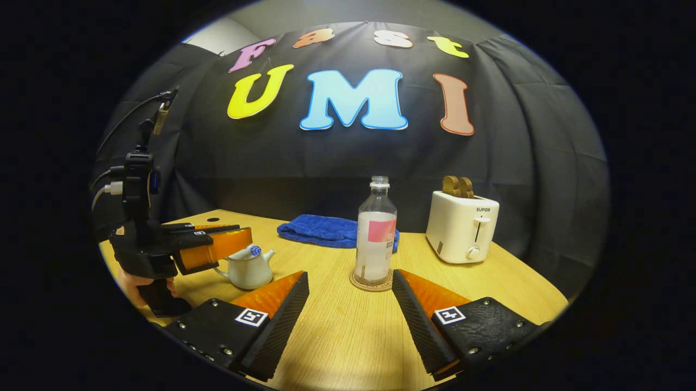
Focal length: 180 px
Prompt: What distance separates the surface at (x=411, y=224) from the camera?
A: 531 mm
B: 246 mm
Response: A: 531 mm

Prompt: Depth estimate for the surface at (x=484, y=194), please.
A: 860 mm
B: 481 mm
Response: B: 481 mm

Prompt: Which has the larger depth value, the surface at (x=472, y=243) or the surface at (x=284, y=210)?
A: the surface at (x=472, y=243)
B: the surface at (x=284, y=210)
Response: B: the surface at (x=284, y=210)

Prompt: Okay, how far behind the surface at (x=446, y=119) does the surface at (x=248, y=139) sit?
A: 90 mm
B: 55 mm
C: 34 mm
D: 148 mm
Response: A: 90 mm

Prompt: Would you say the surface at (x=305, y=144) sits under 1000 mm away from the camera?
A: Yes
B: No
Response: A: Yes

